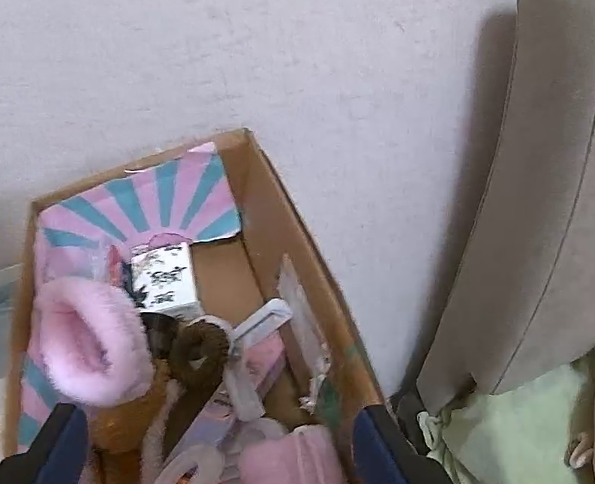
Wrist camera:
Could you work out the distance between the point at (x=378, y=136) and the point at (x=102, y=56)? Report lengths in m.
0.224 m
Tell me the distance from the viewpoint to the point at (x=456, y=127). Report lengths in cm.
39.7 cm
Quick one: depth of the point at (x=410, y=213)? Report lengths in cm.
44.7 cm
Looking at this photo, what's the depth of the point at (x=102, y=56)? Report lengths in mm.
257 mm
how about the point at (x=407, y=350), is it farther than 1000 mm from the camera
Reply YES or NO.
NO
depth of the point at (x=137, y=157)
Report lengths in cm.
31.4 cm
